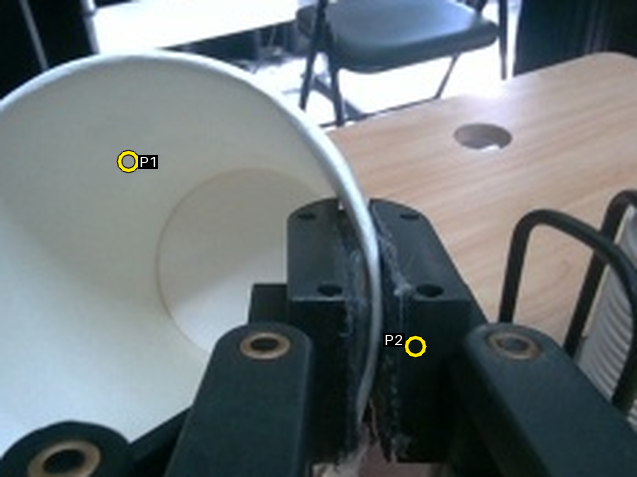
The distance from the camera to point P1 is 15.6 centimeters.
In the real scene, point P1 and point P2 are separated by 10.5 centimeters, point to point.
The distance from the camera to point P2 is 7.8 centimeters.
